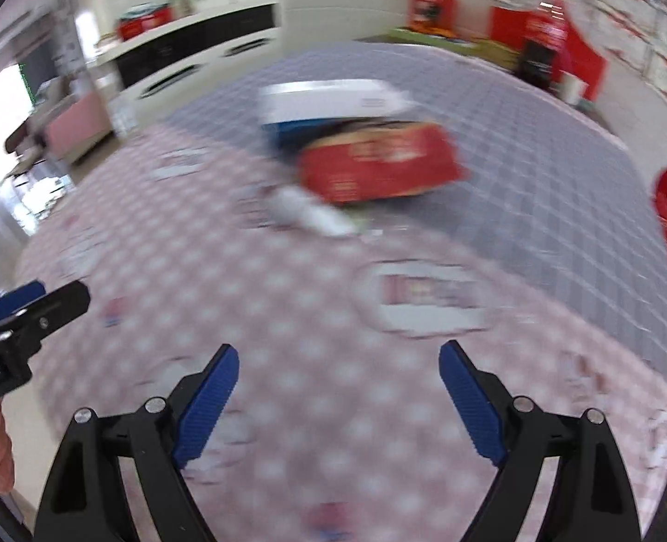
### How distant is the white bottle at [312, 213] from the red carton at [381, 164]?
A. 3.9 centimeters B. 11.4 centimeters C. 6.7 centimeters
C

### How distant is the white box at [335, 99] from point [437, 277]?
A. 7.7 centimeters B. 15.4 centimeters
B

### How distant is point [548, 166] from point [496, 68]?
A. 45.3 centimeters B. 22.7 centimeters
A

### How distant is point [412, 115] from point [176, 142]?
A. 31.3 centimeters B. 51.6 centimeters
A

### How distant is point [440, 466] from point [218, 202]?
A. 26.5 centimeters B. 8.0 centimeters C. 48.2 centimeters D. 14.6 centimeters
A

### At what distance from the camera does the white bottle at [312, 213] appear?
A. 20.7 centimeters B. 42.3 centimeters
A

